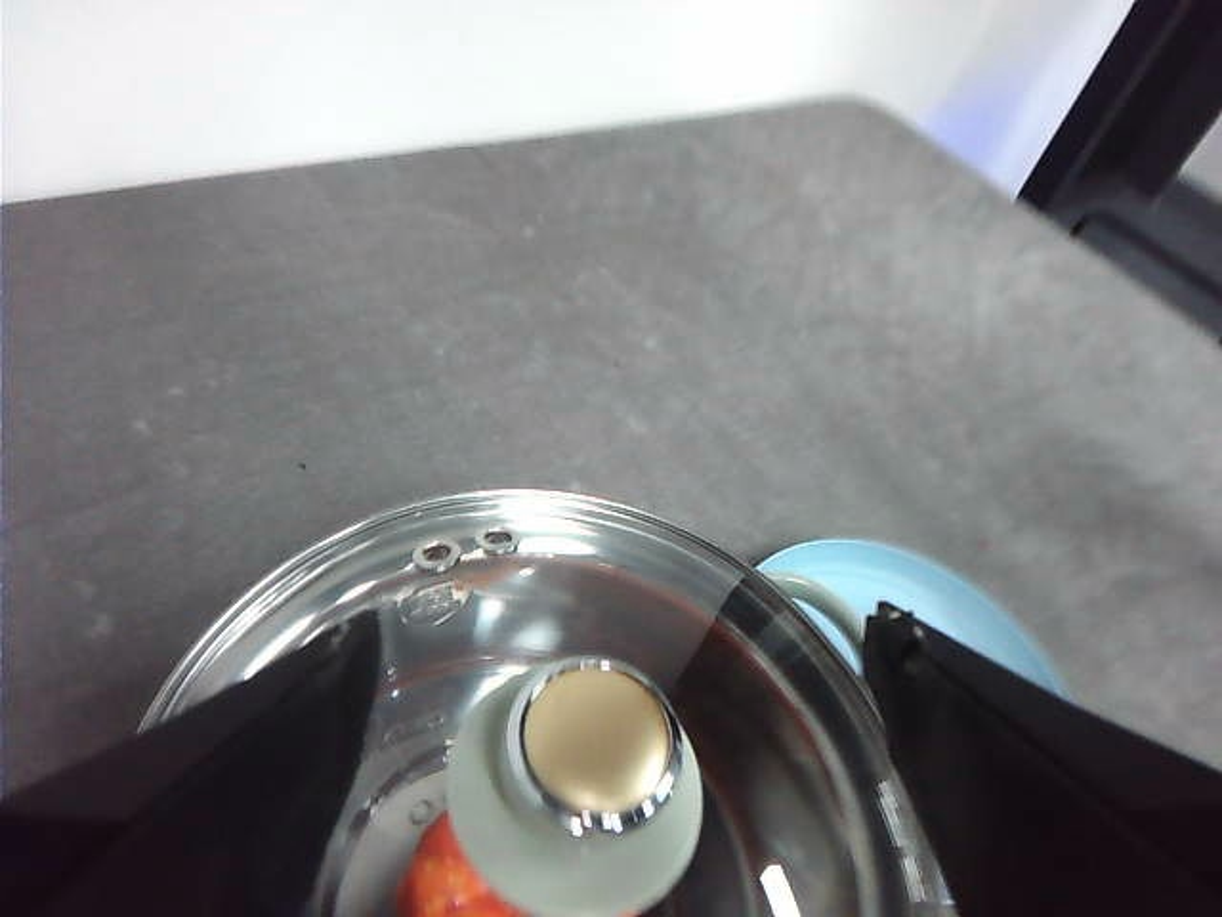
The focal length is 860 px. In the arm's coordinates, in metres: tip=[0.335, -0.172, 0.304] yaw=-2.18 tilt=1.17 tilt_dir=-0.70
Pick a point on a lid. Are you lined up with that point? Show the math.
Lid: pixel (604, 686)
Spot straight below the gripper: below the picture
Error right in the picture ≈ 0.014 m
Error up in the picture ≈ 0.049 m
Picture right, in the arm's axes = (cos(yaw), sin(yaw)) = (cos(-2.18), sin(-2.18)) = (-0.572, -0.820)
Picture up, in the arm's axes = (-sin(yaw), cos(yaw)) = (0.820, -0.572)
Move = error right * picture right + error up * picture up = 0.014 * (-0.572, -0.820) + 0.049 * (0.820, -0.572) = (0.032, -0.040) m
Target = tip + move = (0.335, -0.172) + (0.032, -0.040) = (0.367, -0.212) m
Distance to move = sqrt(0.032^2 + (-0.040)^2) = 0.051 m
Lined up (within 0.02 m)? 0.051 >= 0.02, so no
